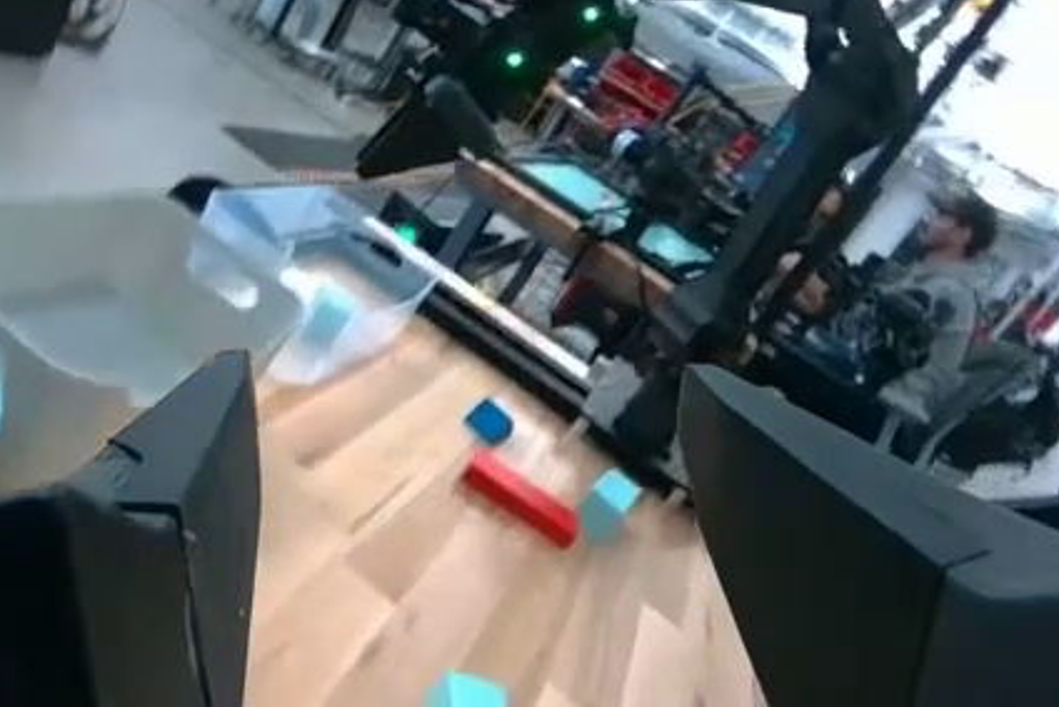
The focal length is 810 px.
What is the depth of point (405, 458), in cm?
55.9
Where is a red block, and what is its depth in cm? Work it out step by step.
Location: (490, 478)
Endpoints: (470, 462), (576, 533)
Apparent size = √((576 - 470)² + (533 - 462)²) = 128 px
True size ≈ 8.9 cm
Distance from the camera = focal length · true size / apparent size = 810 · 8.9 / 128 = 56.3 cm
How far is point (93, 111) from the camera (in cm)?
324.2
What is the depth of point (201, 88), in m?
4.129
